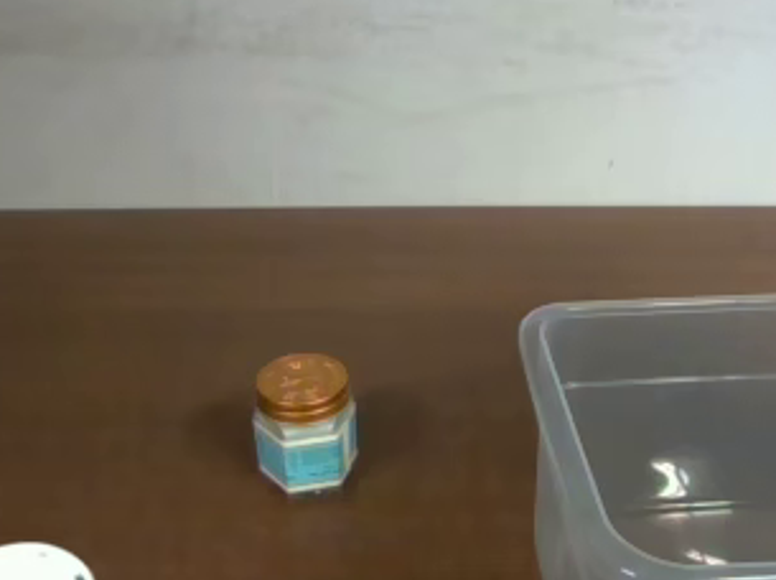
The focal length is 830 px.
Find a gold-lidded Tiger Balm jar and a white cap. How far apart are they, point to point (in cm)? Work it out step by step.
Gold-lidded Tiger Balm jar: pixel (304, 428), depth: about 34.0 cm
White cap: pixel (29, 578), depth: about 16.3 cm
Difference across the image: about 3.4 cm
Depth difference = 34.0 - 16.3 = 17.7 cm
Straight-line distance = sqrt(difference across the image^2 + depth difference^2) = sqrt(3.4^2 + 17.7^2) = 18.0 cm
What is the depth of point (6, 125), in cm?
58.7
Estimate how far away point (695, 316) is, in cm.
30.6
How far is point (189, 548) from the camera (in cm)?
33.3
